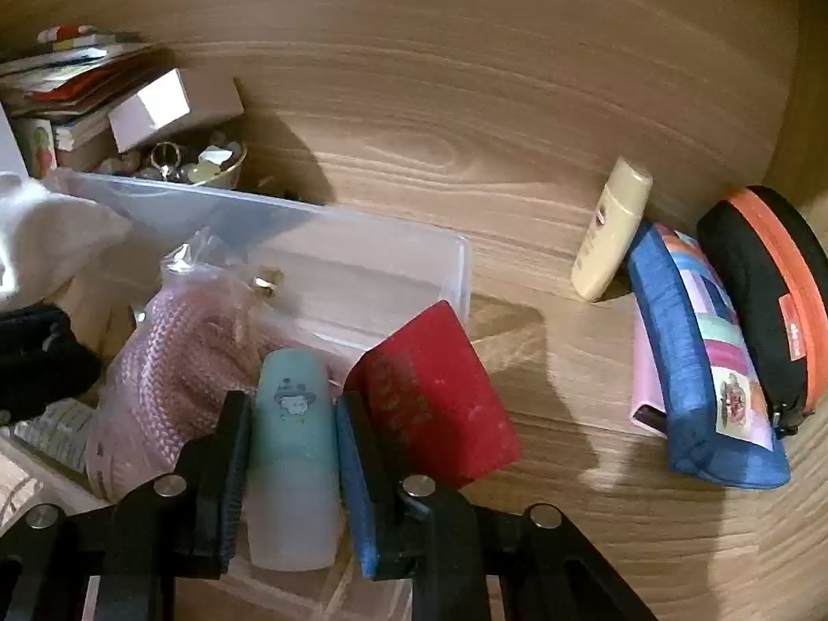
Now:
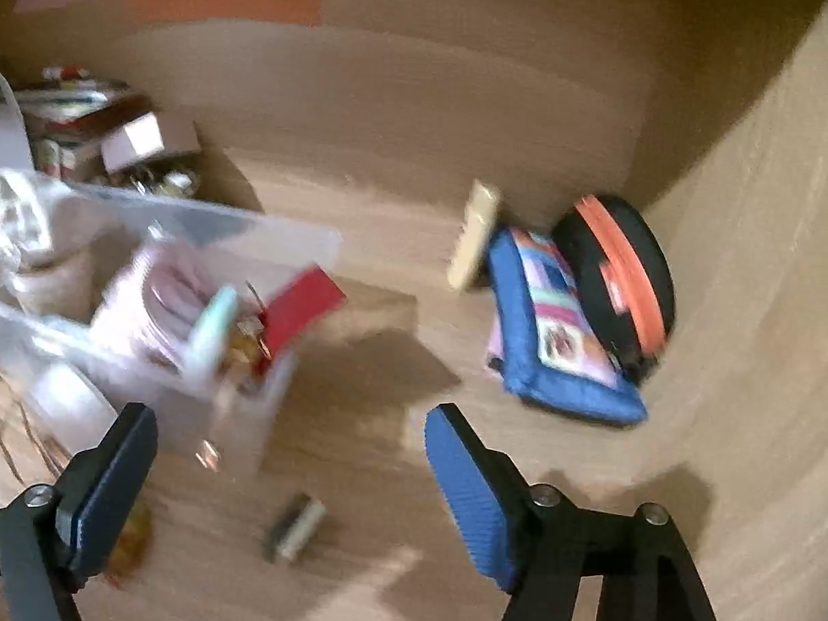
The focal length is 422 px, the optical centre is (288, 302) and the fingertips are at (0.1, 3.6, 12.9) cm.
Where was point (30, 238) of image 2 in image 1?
out of view
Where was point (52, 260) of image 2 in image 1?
[26, 305]
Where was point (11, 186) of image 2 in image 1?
out of view
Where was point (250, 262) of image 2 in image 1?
[325, 269]
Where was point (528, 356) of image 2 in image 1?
[705, 425]
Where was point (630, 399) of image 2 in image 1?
[780, 461]
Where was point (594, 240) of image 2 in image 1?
[769, 259]
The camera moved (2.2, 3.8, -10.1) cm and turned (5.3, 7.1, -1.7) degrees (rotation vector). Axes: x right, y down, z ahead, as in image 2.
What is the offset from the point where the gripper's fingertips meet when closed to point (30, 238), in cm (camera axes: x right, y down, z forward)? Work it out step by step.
In image 1: out of view, so can't triangulate
Depth by eye ≈ 22.6 cm
Right of the camera ≈ -16.2 cm
Down from the camera ≈ -4.0 cm
Offset = (right, down, depth) - fingertips = (-16.2, -4.0, 22.6) - (0.1, 3.6, 12.9) = (-16.3, -7.6, 9.7) cm
If I closed now, would that point be between the fingertips? no
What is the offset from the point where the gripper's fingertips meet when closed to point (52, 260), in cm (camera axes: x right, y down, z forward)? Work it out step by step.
In image 1: (26, 305)
Lens distortion: large, but it has little effect on this depth
Corrected for the turn = (26, 305) rotated by (-5.3, -7.1, 1.7) degrees = (-55, 337)
Disparity in x = -55 - 52 = -107 px
Pixels from centre = -55 - 288 = -343 px
Depth = (focal length * move right - pixels from centre * move ahead) / disparity = (422 * 2.2 - (-343) * (-10.1)) / (-107) = (928.4 - 3464.3) / (-107) = -2535.9 / (-107) = 23.7 cm
Right of the camera ≈ -15.1 cm
Down from the camera ≈ -2.6 cm
Offset = (right, down, depth) - fingertips = (-15.1, -2.6, 23.7) - (0.1, 3.6, 12.9) = (-15.2, -6.2, 10.8) cm
If I closed now, would that point be between the fingertips? no
